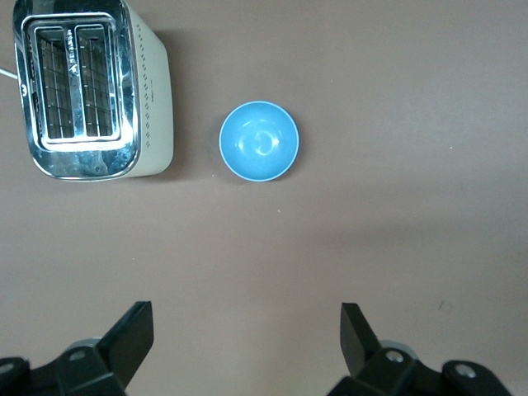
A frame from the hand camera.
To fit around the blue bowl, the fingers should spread 13.7 cm.
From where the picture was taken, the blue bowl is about 57.8 cm away.
